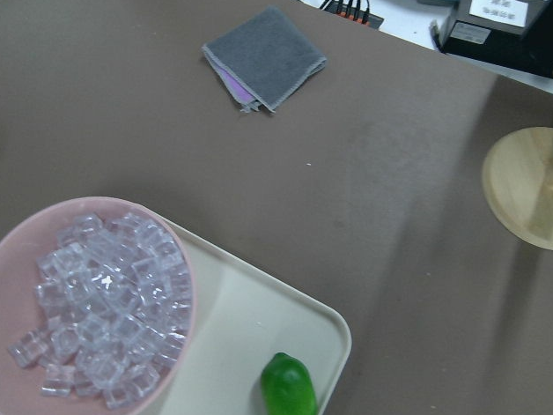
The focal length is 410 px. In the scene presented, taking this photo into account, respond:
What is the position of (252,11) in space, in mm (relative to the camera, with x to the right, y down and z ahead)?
(-34, -277, 575)

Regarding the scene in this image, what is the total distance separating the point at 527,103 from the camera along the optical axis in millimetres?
512

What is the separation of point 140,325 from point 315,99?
13.36 inches

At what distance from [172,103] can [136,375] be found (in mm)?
331

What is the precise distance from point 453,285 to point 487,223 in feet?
0.279

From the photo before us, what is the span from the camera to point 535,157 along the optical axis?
47.5 centimetres

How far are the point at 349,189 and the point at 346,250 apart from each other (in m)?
0.074

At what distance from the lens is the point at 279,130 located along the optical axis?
20.11 inches

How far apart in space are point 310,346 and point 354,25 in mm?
424

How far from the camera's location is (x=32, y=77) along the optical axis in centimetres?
55.0

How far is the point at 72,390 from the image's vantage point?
36.6cm

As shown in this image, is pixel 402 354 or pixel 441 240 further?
pixel 441 240

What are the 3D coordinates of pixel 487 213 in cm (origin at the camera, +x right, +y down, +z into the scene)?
(24.1, 0.7, 46.6)

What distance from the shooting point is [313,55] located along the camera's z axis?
0.532 metres

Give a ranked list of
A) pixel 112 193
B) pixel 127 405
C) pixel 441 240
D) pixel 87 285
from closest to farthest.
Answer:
pixel 127 405 → pixel 87 285 → pixel 441 240 → pixel 112 193

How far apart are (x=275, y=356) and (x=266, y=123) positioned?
0.911 ft

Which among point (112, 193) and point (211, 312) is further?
point (112, 193)

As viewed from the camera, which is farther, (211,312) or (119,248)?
(211,312)

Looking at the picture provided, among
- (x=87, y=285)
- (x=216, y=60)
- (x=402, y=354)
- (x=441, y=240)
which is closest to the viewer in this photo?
(x=87, y=285)

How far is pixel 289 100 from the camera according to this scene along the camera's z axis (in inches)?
20.68

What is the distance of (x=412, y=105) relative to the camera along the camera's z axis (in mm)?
516

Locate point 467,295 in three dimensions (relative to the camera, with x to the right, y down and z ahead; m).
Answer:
(0.204, 0.094, 0.435)

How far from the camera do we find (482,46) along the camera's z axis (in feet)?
2.058
